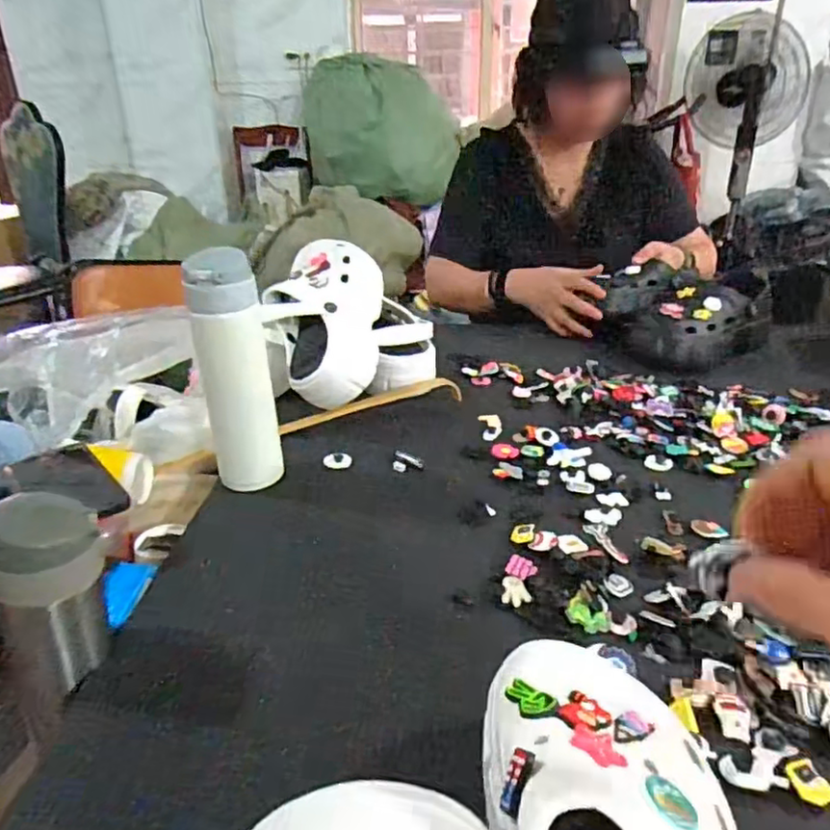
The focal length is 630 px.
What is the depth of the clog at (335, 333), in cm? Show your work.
Opposite edges: (324, 239), (324, 409)
Real size ~ 21.0 cm
Size in the image = 409 - 239 = 170 px
Depth = focal length * real size / size in the image = 630 * 21.0 / 170 = 77.8 cm
